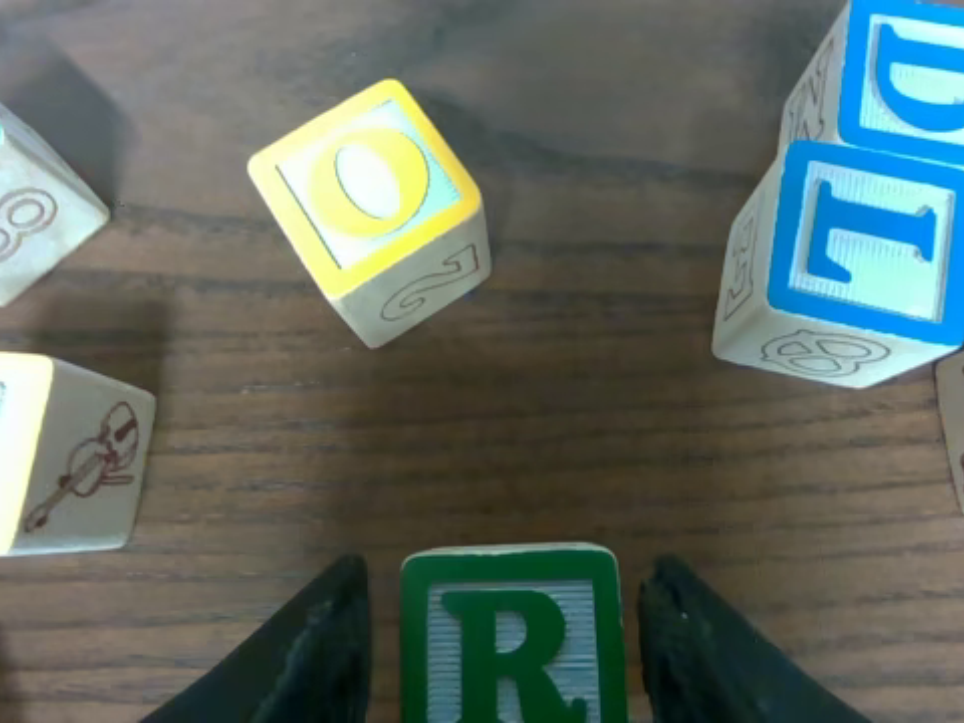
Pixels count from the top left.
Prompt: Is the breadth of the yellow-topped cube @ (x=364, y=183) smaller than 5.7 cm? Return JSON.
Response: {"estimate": true}

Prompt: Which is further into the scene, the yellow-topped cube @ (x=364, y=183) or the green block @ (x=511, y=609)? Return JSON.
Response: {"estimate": "yellow-topped cube"}

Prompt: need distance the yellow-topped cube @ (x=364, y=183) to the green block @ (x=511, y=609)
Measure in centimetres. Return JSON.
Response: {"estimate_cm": 6.7}

